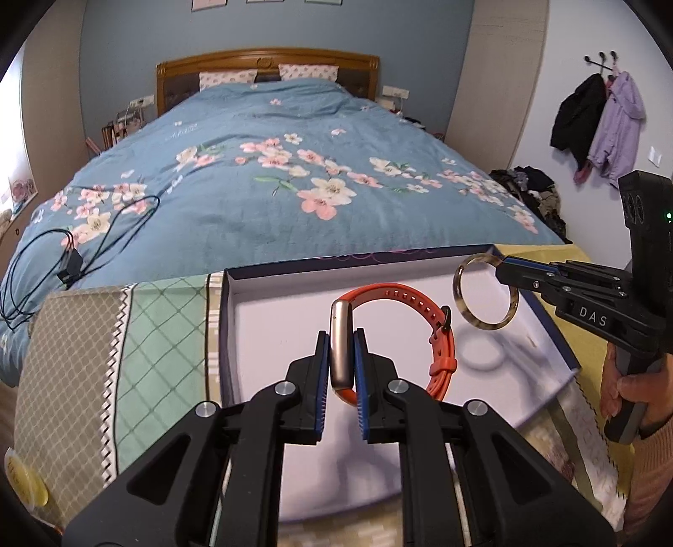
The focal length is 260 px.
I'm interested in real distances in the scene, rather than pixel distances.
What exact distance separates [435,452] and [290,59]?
7.137 feet

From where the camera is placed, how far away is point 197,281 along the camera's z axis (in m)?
0.22

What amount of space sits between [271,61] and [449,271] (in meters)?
2.04

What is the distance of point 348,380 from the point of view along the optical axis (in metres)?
0.10

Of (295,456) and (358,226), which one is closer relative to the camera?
(295,456)

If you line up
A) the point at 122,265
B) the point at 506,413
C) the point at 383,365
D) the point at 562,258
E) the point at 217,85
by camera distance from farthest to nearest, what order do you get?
the point at 217,85
the point at 562,258
the point at 122,265
the point at 506,413
the point at 383,365

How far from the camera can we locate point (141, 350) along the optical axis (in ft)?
0.53

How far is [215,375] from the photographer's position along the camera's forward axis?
0.16m

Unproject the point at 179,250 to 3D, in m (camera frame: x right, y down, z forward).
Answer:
(-0.236, -0.031, 0.330)

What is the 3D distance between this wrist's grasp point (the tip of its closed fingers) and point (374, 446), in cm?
8.5

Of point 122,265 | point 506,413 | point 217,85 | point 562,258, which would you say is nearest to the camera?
point 506,413

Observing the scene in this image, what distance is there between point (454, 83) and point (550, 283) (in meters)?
2.67

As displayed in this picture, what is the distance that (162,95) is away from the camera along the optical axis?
1313mm

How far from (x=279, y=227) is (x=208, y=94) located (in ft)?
5.20

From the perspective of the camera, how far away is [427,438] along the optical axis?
0.05 metres

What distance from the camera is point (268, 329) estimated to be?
198 millimetres

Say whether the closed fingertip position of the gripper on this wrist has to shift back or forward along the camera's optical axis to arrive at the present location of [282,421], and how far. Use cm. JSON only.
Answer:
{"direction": "back", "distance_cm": 6.7}

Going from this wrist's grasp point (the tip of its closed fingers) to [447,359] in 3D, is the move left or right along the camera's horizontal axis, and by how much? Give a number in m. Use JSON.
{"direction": "right", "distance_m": 0.054}

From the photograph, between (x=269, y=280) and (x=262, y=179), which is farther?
(x=262, y=179)

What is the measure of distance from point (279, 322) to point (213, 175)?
40.1 centimetres

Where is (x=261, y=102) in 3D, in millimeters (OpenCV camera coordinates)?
(-458, -989, 1237)

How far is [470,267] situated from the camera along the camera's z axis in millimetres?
281

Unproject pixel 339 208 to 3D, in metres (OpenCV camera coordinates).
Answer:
(-0.001, -0.111, 0.451)

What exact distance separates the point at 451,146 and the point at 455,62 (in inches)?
35.43

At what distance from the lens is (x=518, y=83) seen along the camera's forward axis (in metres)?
1.21

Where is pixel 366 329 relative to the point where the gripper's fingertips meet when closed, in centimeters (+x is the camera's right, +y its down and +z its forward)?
(2.2, 1.3, 7.9)

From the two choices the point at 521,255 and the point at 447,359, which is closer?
the point at 447,359
